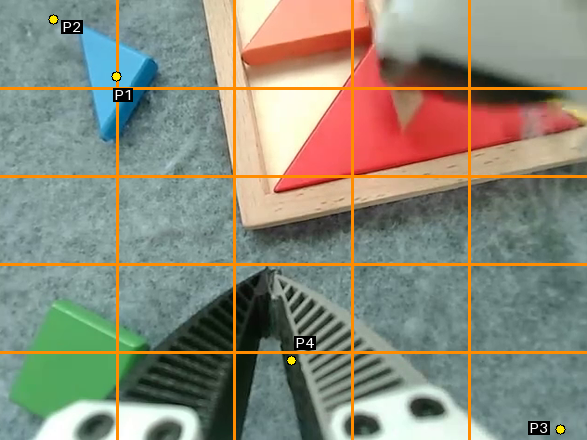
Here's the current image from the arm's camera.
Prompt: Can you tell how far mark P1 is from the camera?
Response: 0.150 m

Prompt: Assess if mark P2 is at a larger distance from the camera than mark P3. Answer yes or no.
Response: Yes

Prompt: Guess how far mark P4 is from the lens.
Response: 0.100 m

